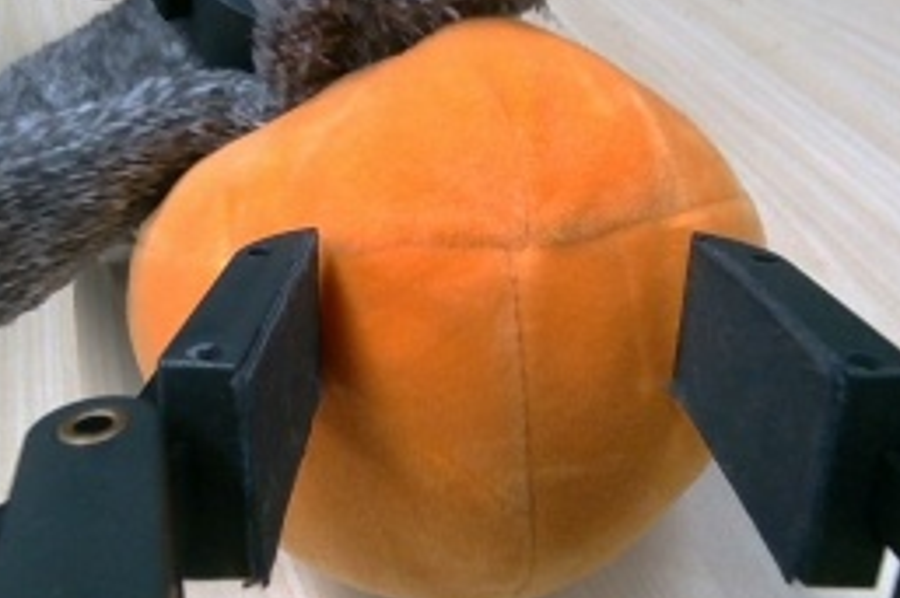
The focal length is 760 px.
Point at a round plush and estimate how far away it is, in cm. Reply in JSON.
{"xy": [502, 180], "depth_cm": 9.7}
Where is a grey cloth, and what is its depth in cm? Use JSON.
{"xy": [36, 169], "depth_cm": 14.2}
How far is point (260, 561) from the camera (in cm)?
7.0
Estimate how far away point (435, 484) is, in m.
0.10
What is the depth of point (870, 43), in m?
0.31
